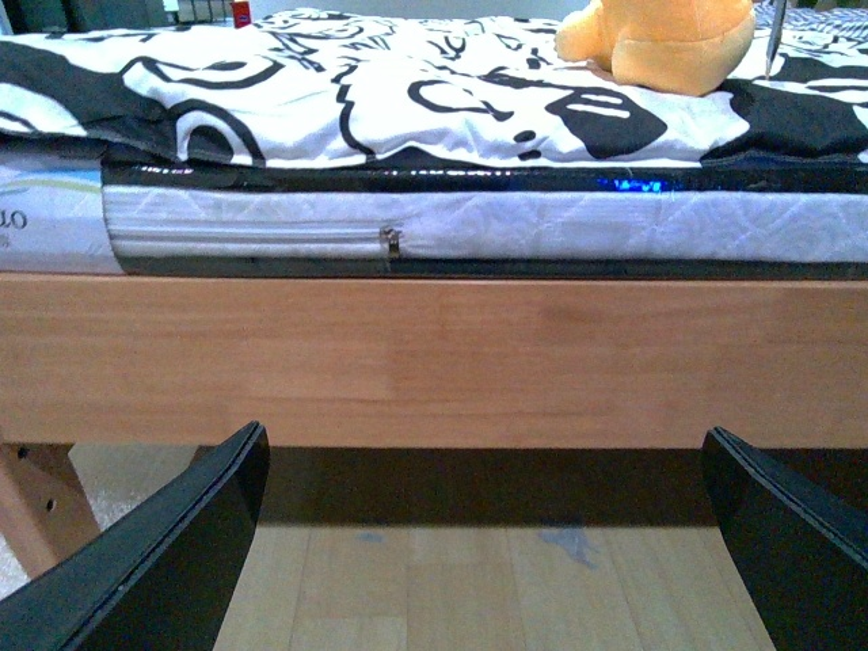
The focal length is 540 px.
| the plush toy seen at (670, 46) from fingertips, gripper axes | right 177 mm / up 54 mm / forward 397 mm |
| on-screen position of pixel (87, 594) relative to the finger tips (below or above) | below |
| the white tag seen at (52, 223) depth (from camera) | 387 mm |
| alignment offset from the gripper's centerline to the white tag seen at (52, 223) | left 283 mm / down 55 mm |
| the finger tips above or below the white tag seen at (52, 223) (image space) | below |
